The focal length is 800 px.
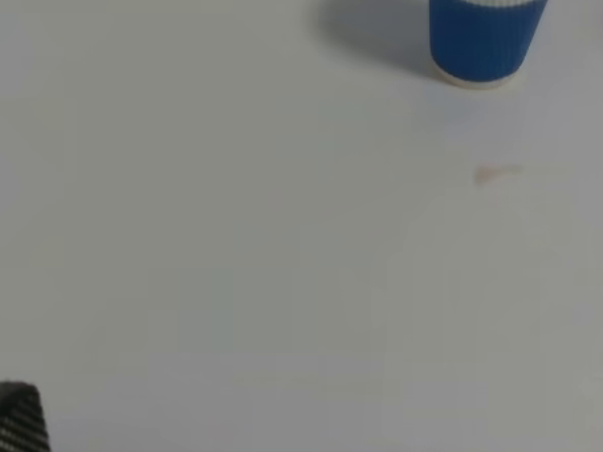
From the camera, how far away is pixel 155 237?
43.1cm

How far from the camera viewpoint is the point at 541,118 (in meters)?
0.467

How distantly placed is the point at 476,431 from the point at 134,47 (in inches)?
12.74

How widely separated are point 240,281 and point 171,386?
2.58 inches

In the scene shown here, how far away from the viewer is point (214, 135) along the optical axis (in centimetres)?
47.3

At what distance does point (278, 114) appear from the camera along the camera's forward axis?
0.480 m

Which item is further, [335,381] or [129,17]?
[129,17]

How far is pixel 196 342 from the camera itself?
0.389m

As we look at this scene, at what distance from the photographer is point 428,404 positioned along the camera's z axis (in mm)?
362

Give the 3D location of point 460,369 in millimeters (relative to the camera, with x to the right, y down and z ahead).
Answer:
(74, 67, 373)

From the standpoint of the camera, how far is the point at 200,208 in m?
0.442

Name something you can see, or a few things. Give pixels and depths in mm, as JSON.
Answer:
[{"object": "blue-sleeved white cup", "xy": [491, 9], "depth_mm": 422}]

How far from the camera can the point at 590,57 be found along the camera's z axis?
492 millimetres

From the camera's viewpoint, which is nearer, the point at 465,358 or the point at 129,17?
the point at 465,358

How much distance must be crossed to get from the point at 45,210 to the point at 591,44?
340mm

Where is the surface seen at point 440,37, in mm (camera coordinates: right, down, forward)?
(80, -108, 465)

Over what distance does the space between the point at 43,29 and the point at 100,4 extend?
4.1cm
